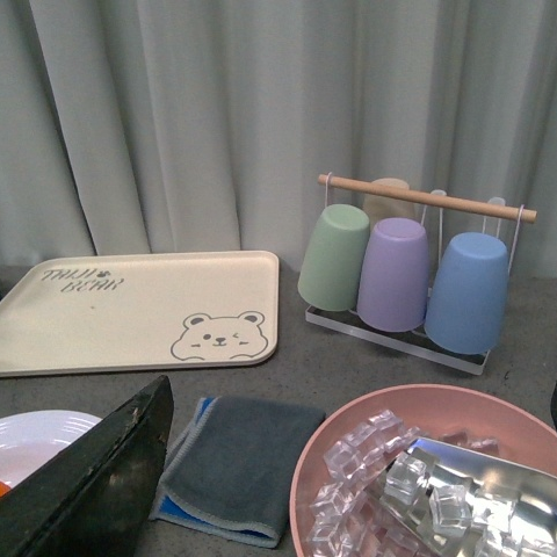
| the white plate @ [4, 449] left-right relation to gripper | left |
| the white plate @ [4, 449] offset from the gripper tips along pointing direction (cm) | 20.1 |
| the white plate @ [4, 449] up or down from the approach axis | down |
